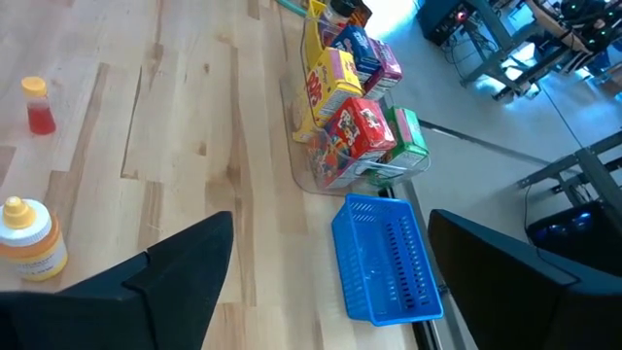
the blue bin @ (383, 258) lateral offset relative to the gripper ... right by 94 millimetres
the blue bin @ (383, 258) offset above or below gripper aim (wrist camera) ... down by 214 millimetres
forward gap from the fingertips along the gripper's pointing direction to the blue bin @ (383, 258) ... 282 millimetres
